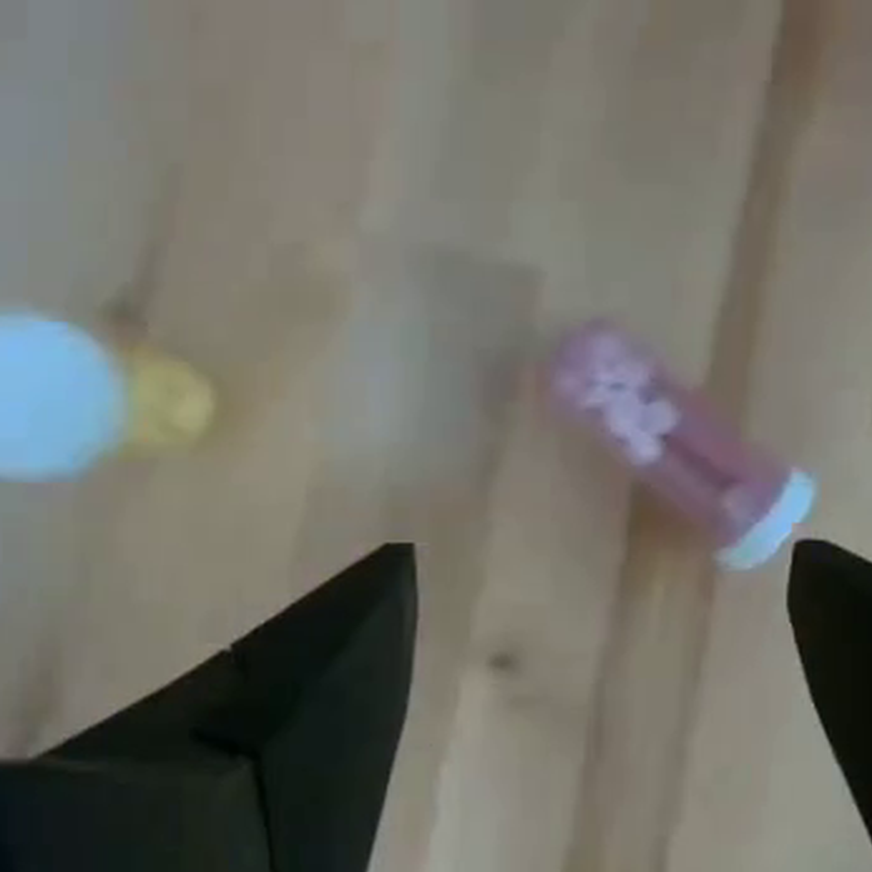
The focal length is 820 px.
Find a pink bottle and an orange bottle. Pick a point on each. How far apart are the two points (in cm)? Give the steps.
Pink bottle: pixel (677, 453), depth: about 18.8 cm
Orange bottle: pixel (43, 398), depth: about 12.4 cm
Offset in the image plane: about 10.8 cm
Depth offset = 18.8 - 12.4 = 6.4 cm
Distance = sqrt(offset in the image plane^2 + depth offset^2) = sqrt(10.8^2 + 6.4^2) = 12.6 cm
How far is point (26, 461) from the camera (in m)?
0.122
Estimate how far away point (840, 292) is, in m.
0.192
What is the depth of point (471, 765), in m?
0.188
